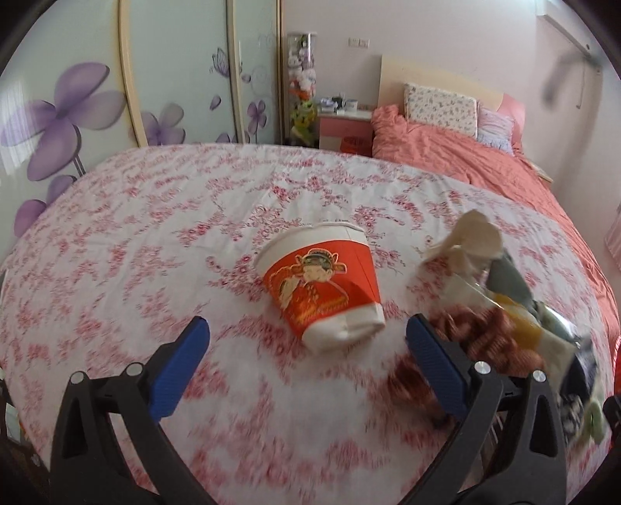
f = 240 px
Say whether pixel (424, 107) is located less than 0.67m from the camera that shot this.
no
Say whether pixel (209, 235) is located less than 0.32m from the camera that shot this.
yes
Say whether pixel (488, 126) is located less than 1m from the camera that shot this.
no
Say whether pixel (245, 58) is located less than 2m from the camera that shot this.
yes
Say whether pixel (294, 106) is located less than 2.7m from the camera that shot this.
yes
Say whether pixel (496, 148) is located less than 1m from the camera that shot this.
no
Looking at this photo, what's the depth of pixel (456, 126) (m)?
1.43m
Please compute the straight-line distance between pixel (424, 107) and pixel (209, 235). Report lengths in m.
1.92m
